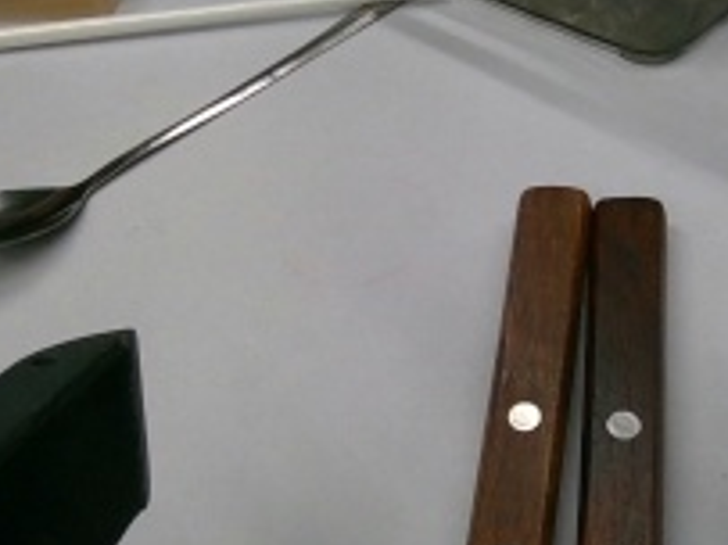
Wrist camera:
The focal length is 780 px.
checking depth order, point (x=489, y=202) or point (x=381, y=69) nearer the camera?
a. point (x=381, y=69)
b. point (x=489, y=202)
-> b
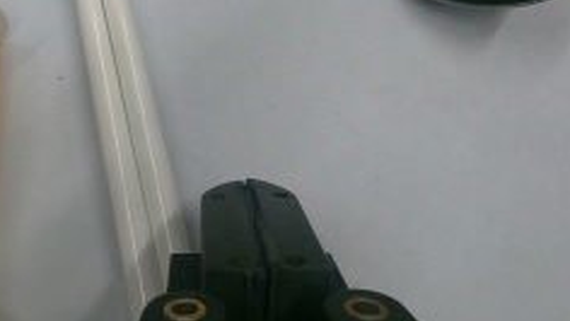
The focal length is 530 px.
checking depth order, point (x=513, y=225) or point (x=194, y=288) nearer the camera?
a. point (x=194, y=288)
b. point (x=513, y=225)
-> a
